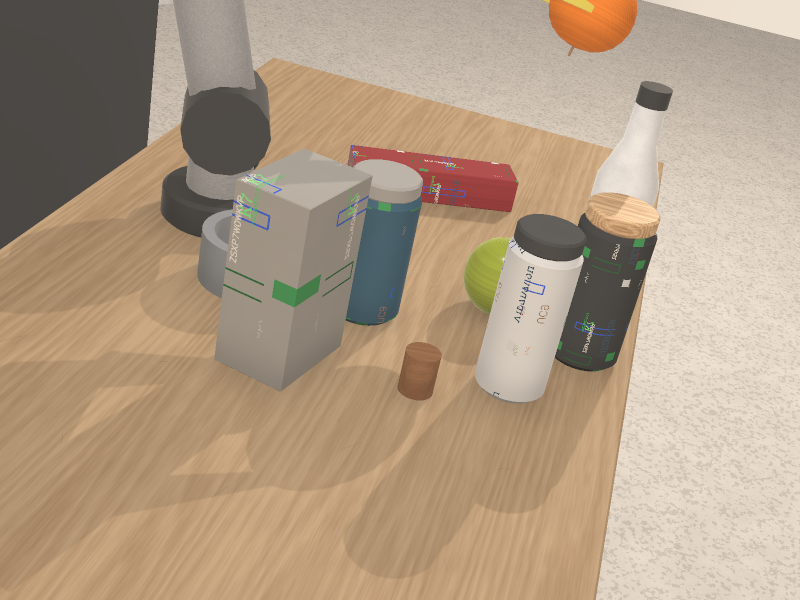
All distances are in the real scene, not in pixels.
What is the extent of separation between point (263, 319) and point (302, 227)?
0.09m

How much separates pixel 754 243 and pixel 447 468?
2332mm

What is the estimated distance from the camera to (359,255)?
97.2 centimetres

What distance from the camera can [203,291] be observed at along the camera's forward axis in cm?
101.1

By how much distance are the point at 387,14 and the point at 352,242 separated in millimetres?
3509

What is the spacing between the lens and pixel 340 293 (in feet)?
3.04

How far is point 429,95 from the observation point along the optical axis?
353.4cm

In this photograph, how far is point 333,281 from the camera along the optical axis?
90.5 centimetres

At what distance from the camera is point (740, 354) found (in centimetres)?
242.9

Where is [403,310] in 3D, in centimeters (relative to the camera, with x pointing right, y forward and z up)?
(0.3, 104.8, -1.0)

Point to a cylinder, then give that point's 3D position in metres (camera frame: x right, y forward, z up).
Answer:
(419, 371), at (0.016, 0.909, -0.058)

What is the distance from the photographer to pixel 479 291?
1.04m

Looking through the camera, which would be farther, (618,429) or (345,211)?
(618,429)

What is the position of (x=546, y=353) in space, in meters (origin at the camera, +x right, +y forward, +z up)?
(0.120, 0.920, -0.044)

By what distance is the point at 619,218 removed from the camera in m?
0.94

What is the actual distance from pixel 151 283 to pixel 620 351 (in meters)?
0.44

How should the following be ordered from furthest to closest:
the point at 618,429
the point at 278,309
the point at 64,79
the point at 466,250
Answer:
the point at 64,79, the point at 466,250, the point at 618,429, the point at 278,309

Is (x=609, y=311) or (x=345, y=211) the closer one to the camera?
(x=345, y=211)
